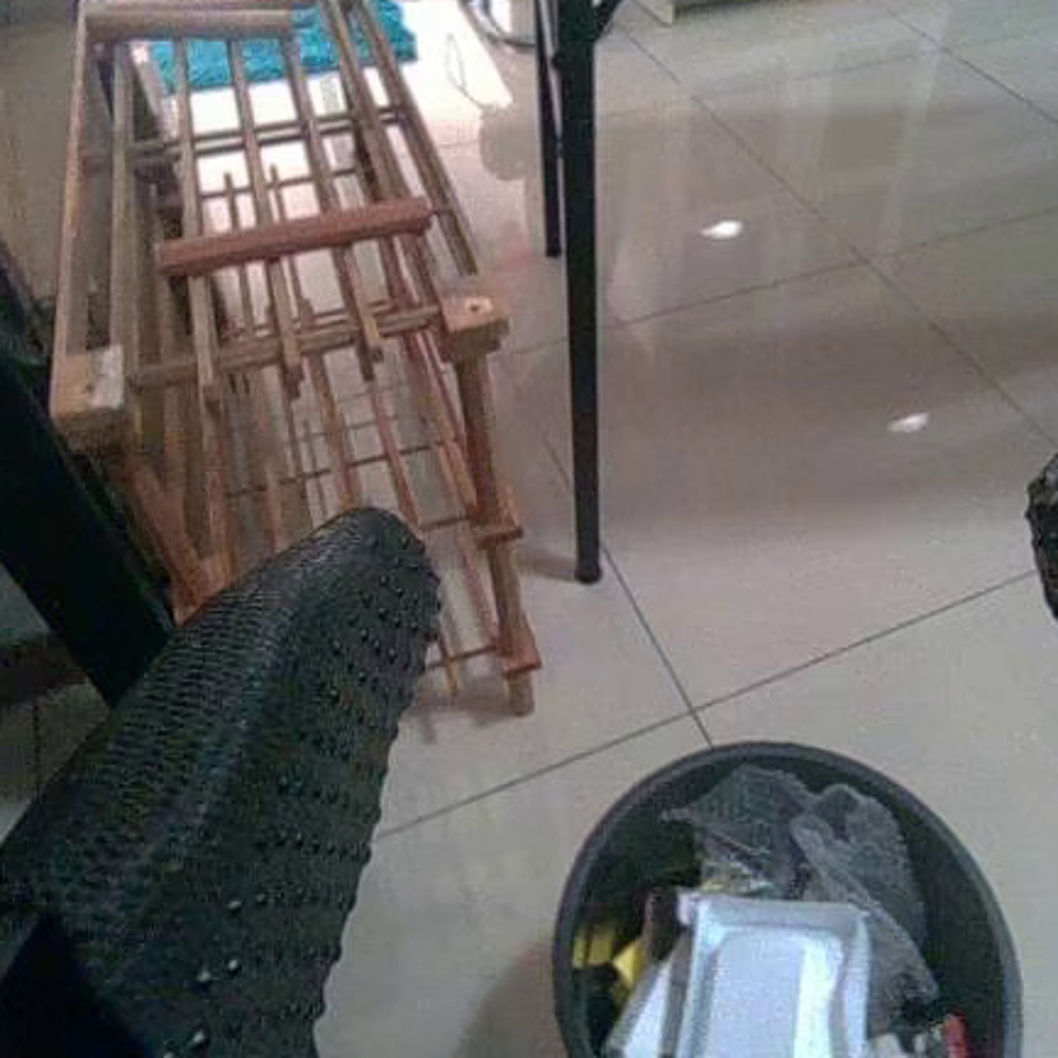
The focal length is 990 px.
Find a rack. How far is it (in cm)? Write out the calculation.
Pixel: (279, 331)
Endpoints: (53, 376), (503, 334)
Span in pixels = sqrt((503 - 53)^2 + (376 - 334)^2) = 452 px
Real span: about 23.7 cm
Distance = focal length * real span / span in pixels = 990 * 23.7 / 452 = 51.9 cm
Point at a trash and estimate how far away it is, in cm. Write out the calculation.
Pixel: (775, 839)
Endpoints: (719, 782), (924, 960)
Span in pixels = sqrt((924 - 719)^2 + (960 - 782)^2) = 271 px
Real span: about 15.6 cm
Distance = focal length * real span / span in pixels = 990 * 15.6 / 271 = 57.0 cm
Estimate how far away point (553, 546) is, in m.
1.015
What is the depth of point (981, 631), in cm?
95.6
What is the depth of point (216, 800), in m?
0.063
